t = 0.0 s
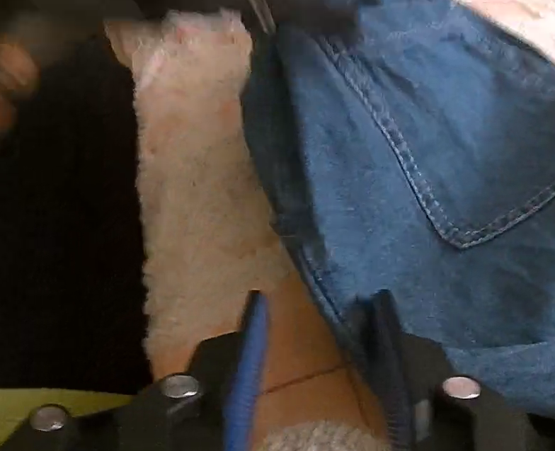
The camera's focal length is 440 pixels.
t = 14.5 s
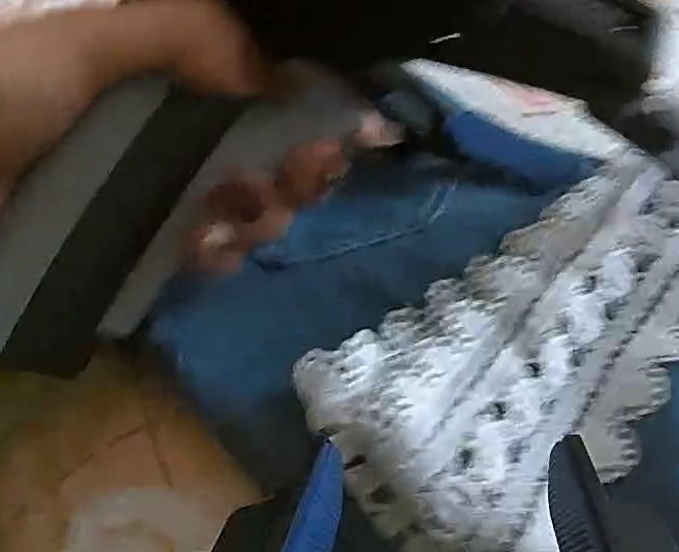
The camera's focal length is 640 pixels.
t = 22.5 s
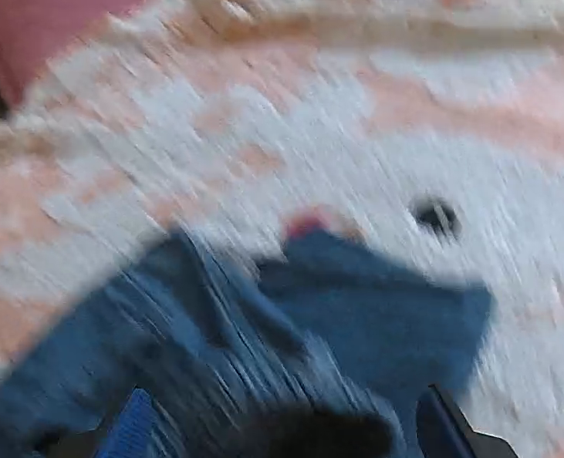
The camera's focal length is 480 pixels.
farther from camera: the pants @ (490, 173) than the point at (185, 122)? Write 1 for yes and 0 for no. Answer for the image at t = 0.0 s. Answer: 0
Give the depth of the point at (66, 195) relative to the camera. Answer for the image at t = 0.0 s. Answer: 228 mm
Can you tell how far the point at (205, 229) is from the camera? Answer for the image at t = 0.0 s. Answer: 193 mm
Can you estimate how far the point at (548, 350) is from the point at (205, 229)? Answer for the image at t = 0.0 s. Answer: 145 mm
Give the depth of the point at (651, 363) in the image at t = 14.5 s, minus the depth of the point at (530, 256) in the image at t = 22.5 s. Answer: -80 mm
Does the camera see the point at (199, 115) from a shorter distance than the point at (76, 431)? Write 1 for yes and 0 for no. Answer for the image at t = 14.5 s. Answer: 1
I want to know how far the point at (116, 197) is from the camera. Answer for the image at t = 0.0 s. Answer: 230 mm
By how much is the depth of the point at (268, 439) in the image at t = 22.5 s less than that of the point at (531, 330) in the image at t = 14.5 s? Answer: 27 mm
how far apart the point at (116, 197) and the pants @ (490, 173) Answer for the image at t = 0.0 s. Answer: 188 mm
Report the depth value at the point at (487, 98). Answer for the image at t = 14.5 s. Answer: 317 mm
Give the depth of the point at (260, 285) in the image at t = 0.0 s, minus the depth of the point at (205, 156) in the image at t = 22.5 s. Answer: -224 mm
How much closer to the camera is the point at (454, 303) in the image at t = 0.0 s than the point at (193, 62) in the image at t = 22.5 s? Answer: 449 mm
